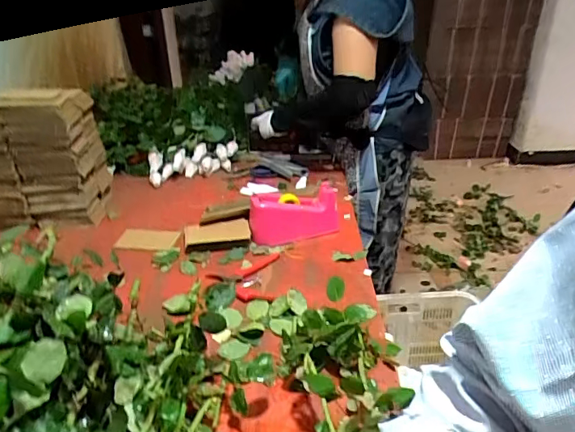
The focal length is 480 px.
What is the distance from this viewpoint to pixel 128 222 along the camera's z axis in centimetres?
126.2

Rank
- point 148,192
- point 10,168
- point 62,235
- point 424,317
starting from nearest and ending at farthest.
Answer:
point 10,168
point 62,235
point 148,192
point 424,317

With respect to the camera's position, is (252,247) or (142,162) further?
(142,162)

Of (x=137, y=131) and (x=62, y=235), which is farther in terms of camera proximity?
(x=137, y=131)

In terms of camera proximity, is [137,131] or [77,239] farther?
[137,131]

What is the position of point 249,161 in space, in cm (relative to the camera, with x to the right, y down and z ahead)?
(-12.3, -17.4, 151.1)

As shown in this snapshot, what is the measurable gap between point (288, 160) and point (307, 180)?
0.381ft

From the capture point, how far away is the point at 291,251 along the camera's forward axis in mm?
1071

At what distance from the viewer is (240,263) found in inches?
40.88

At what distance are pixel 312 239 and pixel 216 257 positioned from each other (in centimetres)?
23.2

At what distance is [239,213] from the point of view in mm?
1128

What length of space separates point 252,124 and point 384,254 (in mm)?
640

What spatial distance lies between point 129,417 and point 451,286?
2092mm

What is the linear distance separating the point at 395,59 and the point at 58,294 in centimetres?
104.3

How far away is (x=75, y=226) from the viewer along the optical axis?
3.841 ft

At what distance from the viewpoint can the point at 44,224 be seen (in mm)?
1165

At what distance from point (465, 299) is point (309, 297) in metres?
1.076

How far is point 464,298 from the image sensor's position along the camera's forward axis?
69.59 inches

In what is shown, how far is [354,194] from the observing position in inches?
59.11

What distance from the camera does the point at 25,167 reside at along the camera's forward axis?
1.065 meters

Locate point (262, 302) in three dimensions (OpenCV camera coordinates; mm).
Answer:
(-49, 164, 905)

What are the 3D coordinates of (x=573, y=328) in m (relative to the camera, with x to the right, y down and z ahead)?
(0.152, 0.060, 0.261)

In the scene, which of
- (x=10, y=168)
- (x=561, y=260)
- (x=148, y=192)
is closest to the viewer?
(x=561, y=260)
